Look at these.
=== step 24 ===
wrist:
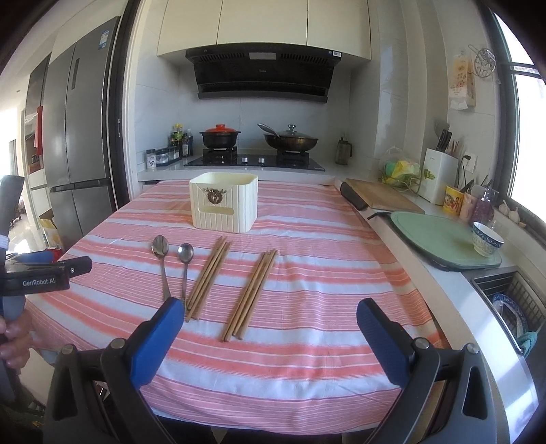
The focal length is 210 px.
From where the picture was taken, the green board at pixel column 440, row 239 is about 39.8 centimetres away.
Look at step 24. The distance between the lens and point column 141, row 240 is 46.0 centimetres.
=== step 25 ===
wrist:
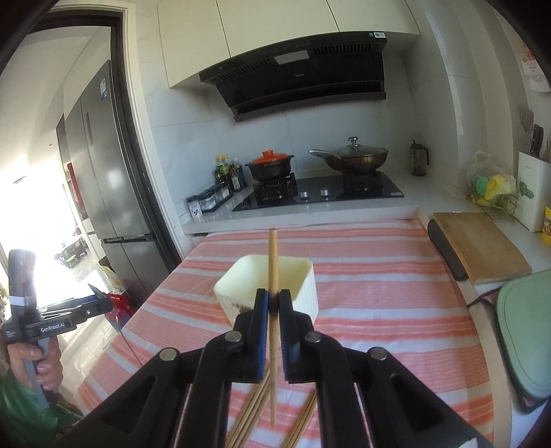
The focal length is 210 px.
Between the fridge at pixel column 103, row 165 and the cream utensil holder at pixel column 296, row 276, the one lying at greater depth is the fridge.
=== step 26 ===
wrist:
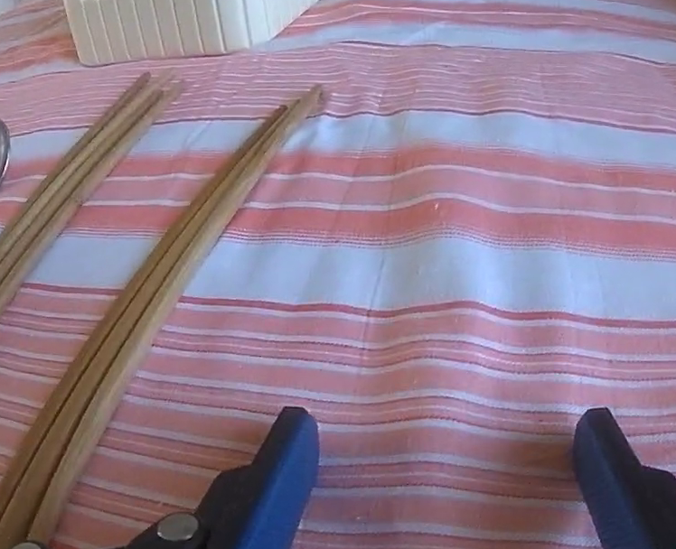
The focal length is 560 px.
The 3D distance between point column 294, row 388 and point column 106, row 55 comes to 30.1 centimetres.
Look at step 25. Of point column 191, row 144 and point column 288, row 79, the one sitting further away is point column 191, row 144.
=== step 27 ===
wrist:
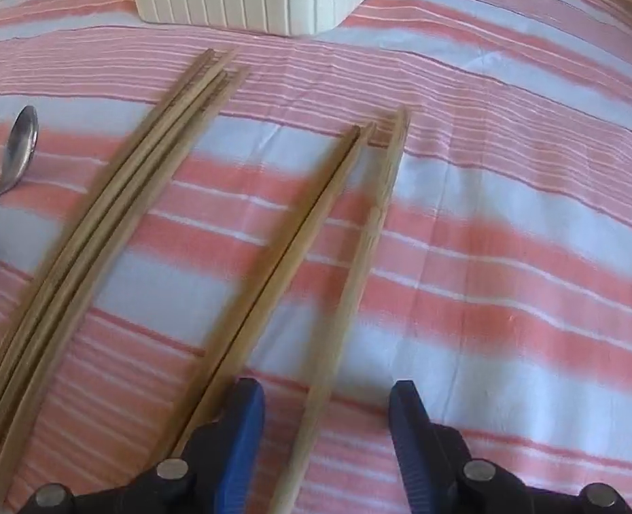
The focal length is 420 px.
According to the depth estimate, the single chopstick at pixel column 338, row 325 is 13.5 centimetres from the camera.
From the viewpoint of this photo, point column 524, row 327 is 13.2 centimetres away.
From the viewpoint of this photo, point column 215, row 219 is 15.8 centimetres away.
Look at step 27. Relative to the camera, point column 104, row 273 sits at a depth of 14.4 centimetres.
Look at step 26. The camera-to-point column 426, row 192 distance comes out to 18.5 centimetres.
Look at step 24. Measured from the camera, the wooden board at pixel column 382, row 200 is 60.3 centimetres away.
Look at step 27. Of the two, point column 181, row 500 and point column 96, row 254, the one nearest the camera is point column 181, row 500.
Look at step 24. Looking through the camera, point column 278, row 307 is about 31.8 centimetres away.
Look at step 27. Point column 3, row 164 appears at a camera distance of 17.9 centimetres.
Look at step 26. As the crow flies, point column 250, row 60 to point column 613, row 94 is 19.3 centimetres.
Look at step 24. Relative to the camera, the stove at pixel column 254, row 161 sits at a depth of 111.0 centimetres.
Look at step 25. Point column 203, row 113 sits 112.1 centimetres from the camera.
